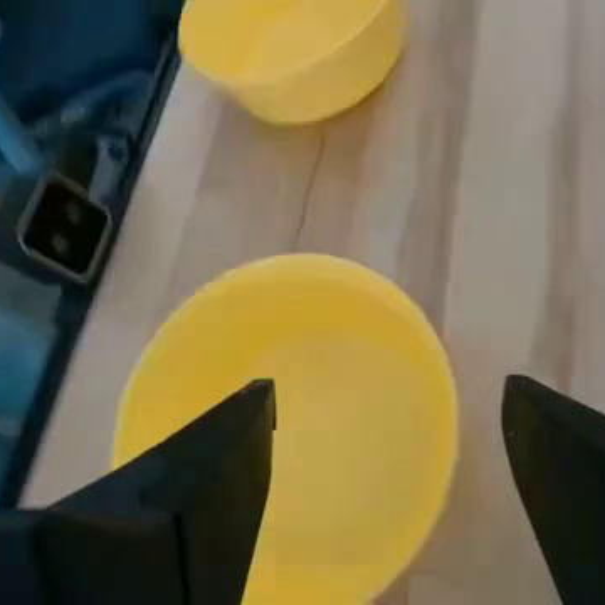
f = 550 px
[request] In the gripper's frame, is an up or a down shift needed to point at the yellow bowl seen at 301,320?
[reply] The gripper should go down.
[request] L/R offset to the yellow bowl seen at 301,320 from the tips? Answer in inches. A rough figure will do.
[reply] Close to 1 inch to the left.
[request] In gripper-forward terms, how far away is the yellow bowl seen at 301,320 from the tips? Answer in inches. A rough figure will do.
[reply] Approx. 4 inches.
